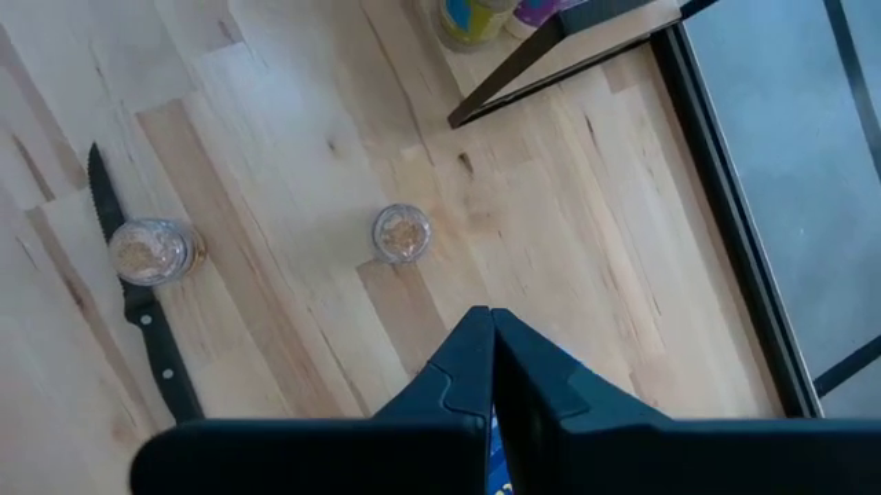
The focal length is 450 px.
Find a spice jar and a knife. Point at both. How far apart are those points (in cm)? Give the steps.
Spice jar: at (157, 246), depth: about 25.3 cm
Knife: at (145, 315), depth: about 29.6 cm
Offset across the image: about 5.9 cm
Depth offset = 29.6 - 25.3 = 4.3 cm
Total distance = sqrt(offset across the image^2 + depth offset^2) = sqrt(5.9^2 + 4.3^2) = 7.3 cm
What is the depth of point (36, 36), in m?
0.283
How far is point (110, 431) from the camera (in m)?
0.299
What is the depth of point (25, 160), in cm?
28.3
